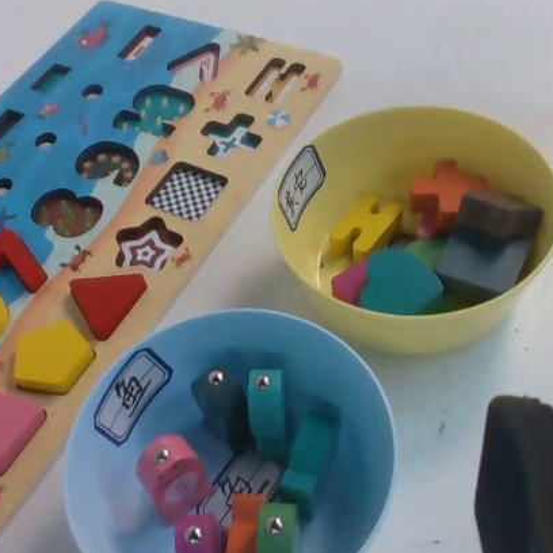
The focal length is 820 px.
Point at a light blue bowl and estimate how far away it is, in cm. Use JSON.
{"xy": [122, 534], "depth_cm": 29.9}
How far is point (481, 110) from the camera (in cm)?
42.5
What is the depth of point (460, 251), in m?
0.34
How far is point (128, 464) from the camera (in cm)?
31.7
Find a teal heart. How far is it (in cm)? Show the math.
Location: (401, 286)
Edges: (366, 281), (441, 281)
Size in pixels = 441 - 366 = 75 px
Actual size ≈ 3.0 cm
Depth = focal length · actual size / size in pixels = 820 · 3.0 / 75 = 32.8 cm
